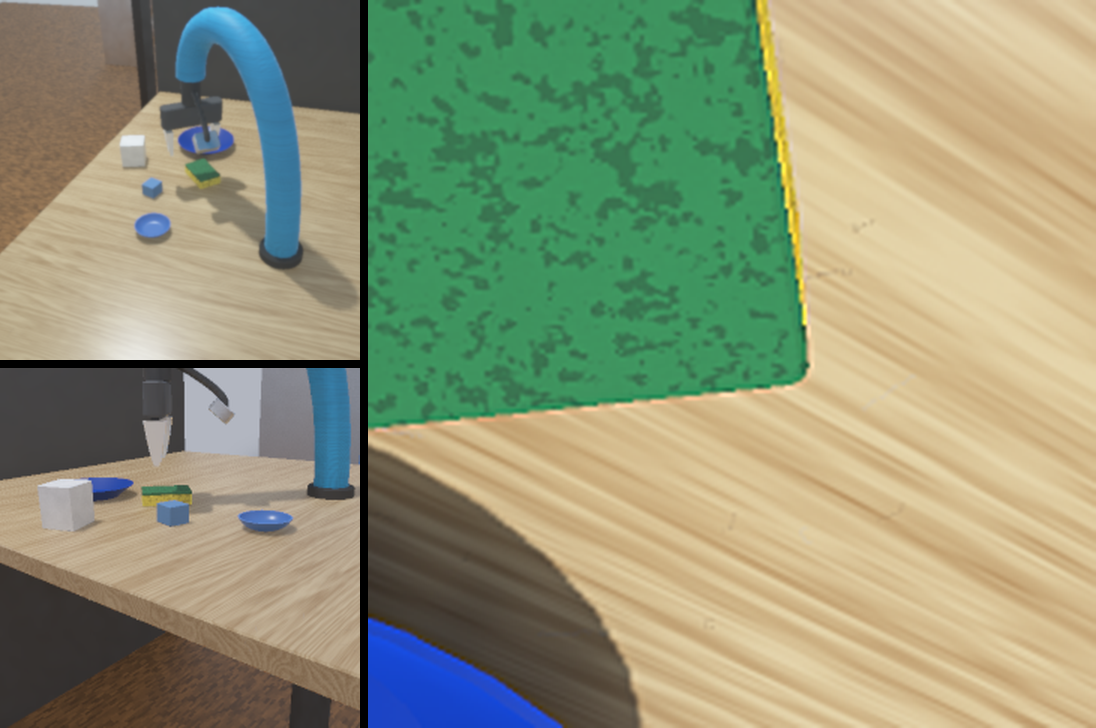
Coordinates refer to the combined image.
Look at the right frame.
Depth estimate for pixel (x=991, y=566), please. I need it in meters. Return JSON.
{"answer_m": 0.250}

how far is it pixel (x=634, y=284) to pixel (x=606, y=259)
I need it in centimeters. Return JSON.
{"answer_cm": 0.4}

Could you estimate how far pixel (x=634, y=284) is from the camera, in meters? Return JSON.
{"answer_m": 0.173}

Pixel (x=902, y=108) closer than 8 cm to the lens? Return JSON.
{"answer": false}

